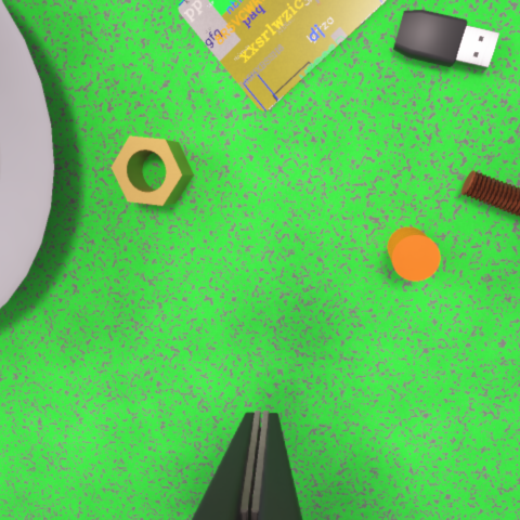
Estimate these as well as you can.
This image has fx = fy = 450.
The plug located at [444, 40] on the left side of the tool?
no

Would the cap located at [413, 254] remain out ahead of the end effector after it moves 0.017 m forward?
yes

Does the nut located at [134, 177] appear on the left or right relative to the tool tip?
left

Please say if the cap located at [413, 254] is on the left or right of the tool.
right

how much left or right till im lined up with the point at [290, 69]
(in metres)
0.008 m to the right

